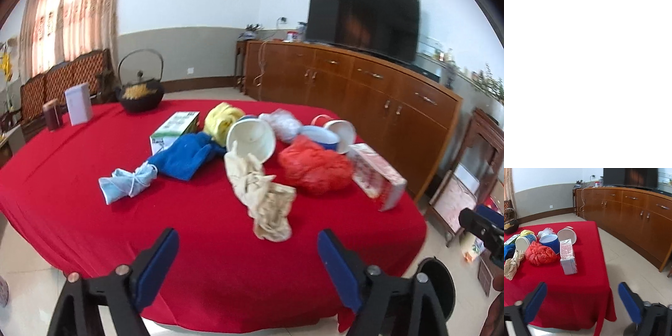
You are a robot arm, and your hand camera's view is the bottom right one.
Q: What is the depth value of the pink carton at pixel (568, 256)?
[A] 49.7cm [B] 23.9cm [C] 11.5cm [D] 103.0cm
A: B
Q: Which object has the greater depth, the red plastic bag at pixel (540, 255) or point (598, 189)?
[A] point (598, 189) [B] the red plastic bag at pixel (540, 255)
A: A
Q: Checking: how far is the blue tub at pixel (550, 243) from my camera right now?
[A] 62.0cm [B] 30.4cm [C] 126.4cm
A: B
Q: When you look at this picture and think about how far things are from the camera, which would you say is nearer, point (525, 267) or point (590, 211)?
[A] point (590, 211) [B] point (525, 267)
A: B
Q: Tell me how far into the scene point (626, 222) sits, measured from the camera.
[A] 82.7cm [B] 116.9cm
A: B
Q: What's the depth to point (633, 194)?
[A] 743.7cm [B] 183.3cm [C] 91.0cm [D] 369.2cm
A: C
